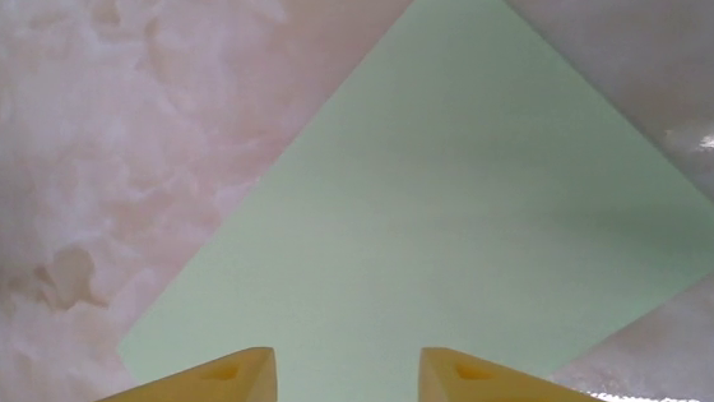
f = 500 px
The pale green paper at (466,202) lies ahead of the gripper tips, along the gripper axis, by five centimetres.
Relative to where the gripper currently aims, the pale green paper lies three centimetres to the right and one centimetre up.
